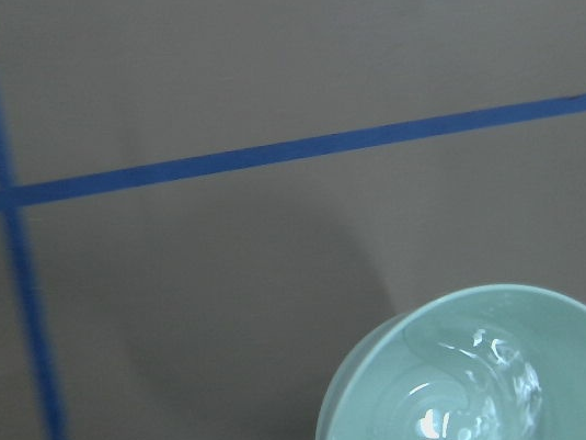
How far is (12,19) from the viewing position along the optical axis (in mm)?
254

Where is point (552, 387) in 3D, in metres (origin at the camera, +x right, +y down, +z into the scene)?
(0.107, 0.069, 0.211)

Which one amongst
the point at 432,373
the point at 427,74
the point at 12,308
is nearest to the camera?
the point at 432,373

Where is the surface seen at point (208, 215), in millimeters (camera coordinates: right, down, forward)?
(-43, -2, 258)

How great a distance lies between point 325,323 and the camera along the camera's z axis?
10.26 inches

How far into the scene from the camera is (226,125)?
26.1cm

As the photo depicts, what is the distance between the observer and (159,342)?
25.4cm

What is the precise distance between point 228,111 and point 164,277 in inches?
3.56

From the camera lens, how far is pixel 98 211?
0.834ft

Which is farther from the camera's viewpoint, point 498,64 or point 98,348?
point 498,64

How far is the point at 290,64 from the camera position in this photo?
0.869ft

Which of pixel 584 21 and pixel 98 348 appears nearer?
pixel 98 348

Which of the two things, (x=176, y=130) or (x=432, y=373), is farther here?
(x=176, y=130)

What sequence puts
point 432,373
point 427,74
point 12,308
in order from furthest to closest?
point 427,74 → point 12,308 → point 432,373

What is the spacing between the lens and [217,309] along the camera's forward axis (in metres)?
0.26

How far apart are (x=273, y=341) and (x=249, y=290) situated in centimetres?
2.9

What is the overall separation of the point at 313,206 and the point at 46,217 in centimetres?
13.4

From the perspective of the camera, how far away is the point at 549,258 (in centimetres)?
27.1

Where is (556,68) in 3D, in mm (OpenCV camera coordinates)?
(144, -82, 277)

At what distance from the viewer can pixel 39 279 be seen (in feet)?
0.82

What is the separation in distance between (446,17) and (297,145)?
0.11m

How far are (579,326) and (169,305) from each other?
0.594ft

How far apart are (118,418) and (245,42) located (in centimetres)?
20.0
